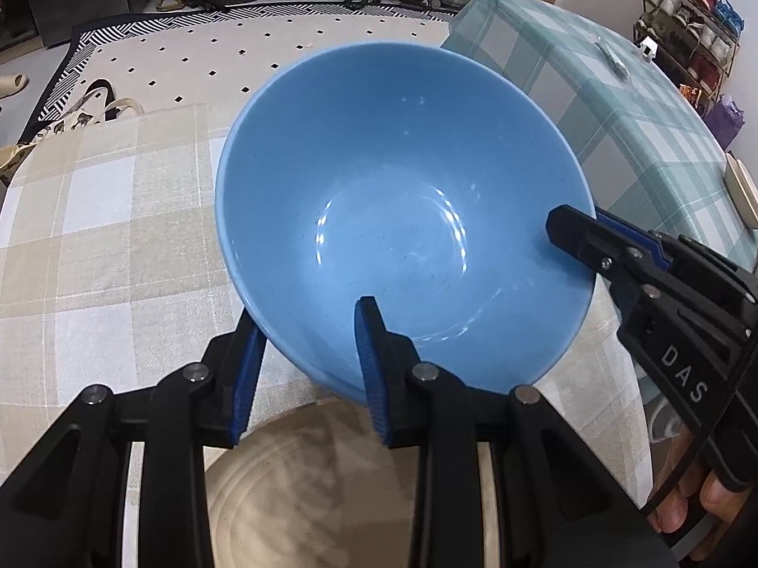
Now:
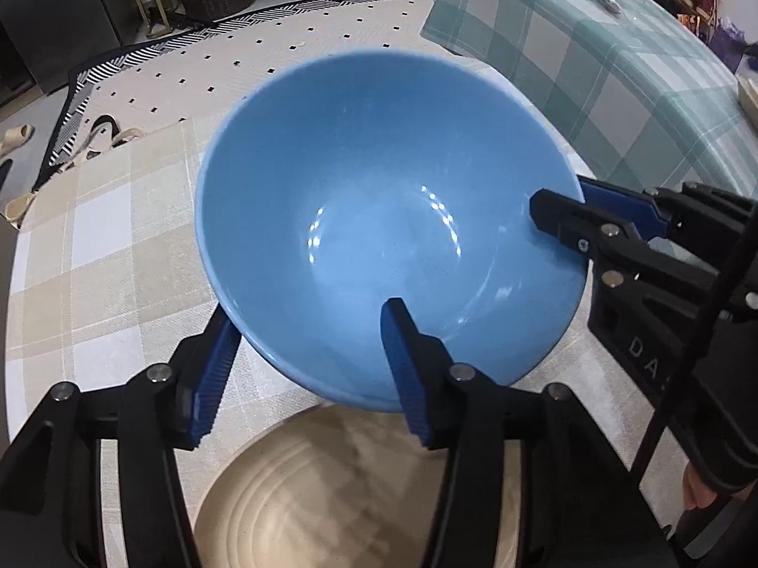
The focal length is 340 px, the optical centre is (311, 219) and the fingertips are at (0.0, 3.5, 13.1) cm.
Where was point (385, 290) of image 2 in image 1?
[376, 289]
